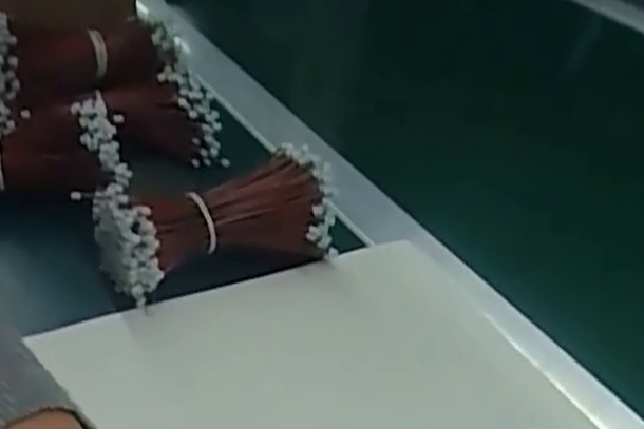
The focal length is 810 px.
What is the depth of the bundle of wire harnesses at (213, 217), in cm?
42.3
